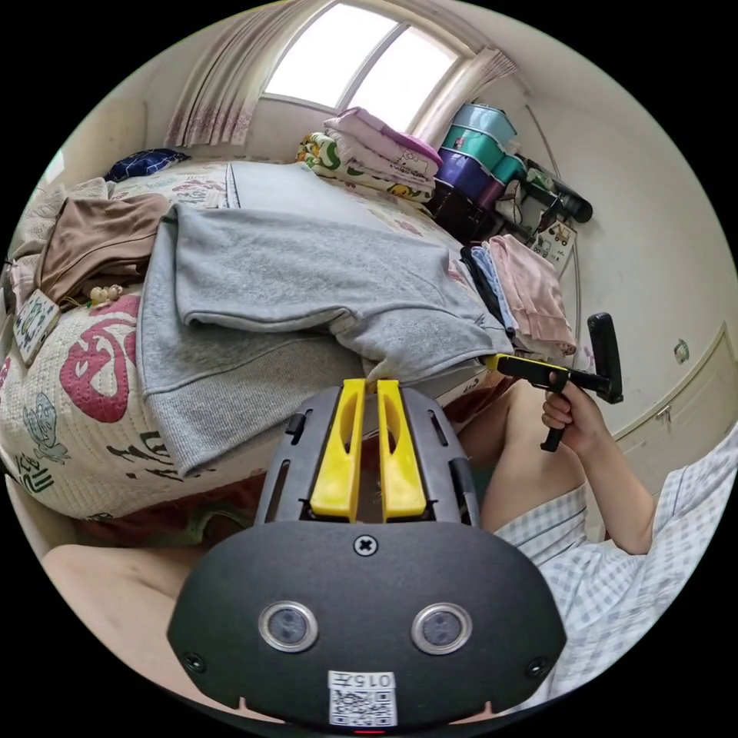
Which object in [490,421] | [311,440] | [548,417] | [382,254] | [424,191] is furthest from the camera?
[424,191]

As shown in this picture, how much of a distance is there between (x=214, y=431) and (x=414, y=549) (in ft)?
0.560

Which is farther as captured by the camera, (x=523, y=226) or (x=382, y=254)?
(x=523, y=226)

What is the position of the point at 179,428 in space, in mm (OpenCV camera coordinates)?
(-152, 41, 129)

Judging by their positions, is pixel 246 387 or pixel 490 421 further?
pixel 490 421

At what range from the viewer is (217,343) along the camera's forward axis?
0.587ft

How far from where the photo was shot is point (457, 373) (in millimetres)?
314

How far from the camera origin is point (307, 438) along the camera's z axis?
83 millimetres

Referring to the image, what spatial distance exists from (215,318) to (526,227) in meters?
2.822

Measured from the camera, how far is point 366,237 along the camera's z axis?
0.400m

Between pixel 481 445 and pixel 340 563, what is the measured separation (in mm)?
556

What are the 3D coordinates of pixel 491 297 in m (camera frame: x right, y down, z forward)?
(0.419, -0.278, 0.655)

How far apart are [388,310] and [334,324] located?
7.0 cm

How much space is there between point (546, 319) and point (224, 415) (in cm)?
84.7

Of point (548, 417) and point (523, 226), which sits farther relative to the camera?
point (523, 226)

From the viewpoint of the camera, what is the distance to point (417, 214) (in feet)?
4.426

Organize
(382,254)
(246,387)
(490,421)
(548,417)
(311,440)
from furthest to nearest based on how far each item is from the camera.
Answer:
(490,421)
(382,254)
(548,417)
(246,387)
(311,440)

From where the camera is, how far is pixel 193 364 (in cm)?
15.9

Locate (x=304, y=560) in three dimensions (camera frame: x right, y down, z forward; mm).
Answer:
(-17, 47, 42)

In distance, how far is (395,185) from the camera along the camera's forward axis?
49.28 inches

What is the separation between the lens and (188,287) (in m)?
0.183

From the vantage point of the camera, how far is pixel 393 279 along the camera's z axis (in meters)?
0.318

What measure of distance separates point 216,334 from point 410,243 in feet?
1.533
